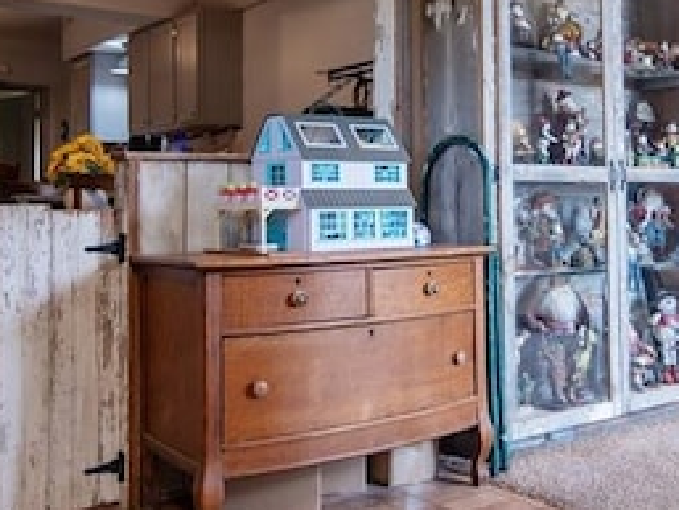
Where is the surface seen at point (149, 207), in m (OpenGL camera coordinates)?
(-0.61, 0.17, -2.80)

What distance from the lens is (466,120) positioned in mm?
3004

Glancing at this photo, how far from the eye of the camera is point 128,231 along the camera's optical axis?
2774mm

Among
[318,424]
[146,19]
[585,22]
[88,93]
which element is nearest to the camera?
[318,424]

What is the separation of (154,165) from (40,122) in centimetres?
713

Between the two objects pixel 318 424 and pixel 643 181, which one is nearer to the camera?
pixel 318 424

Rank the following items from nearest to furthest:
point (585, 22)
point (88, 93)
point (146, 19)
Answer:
1. point (585, 22)
2. point (146, 19)
3. point (88, 93)

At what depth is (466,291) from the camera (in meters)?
2.79

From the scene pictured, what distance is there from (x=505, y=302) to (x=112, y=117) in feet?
20.3

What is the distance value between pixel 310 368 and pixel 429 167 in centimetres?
98

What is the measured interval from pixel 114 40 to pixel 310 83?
3.08 meters

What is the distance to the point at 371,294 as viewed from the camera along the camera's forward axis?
256 centimetres

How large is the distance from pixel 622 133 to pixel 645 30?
0.56 meters

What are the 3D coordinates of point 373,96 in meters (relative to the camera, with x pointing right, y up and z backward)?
(0.14, 0.63, -3.22)

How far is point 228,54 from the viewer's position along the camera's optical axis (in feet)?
19.3

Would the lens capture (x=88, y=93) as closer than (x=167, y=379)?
No

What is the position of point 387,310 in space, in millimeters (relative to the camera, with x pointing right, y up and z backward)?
(153, -160, -2589)

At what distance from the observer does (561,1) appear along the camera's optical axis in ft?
10.8

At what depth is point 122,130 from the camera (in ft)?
27.2

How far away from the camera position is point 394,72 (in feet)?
10.2

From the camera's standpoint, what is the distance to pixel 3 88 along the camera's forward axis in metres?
9.31

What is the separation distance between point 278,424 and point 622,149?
1835 millimetres
